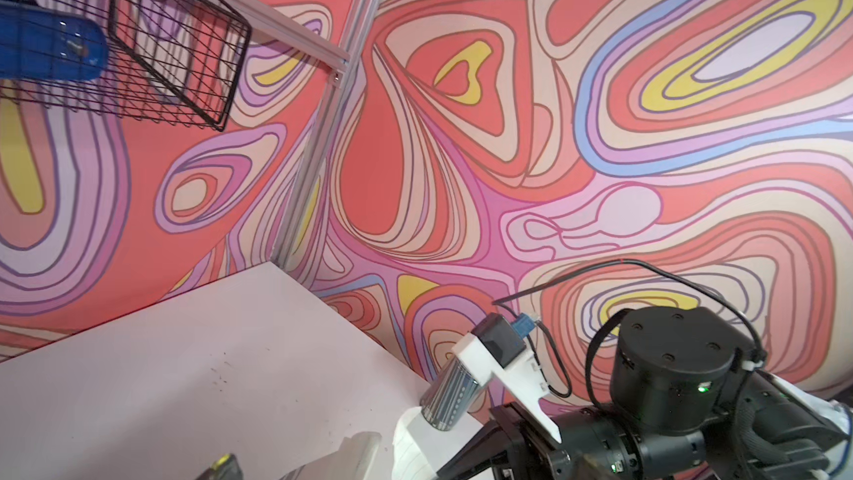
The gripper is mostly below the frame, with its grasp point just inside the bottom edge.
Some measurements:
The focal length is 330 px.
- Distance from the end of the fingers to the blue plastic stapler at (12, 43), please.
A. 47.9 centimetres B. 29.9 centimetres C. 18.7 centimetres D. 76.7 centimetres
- B.
